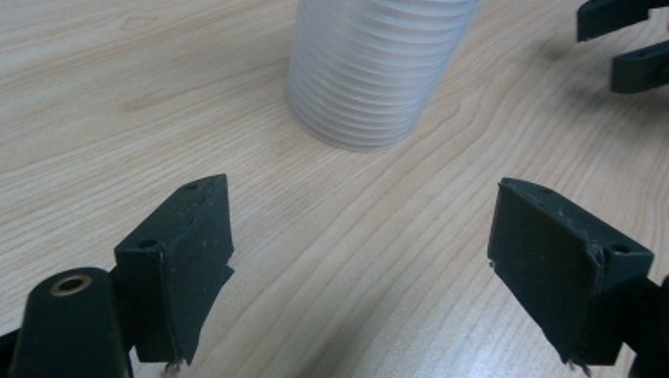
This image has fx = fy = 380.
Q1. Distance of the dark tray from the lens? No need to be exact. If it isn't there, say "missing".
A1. missing

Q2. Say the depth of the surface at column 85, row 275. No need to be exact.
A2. 7 cm

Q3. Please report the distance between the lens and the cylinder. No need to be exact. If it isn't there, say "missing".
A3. 14 cm

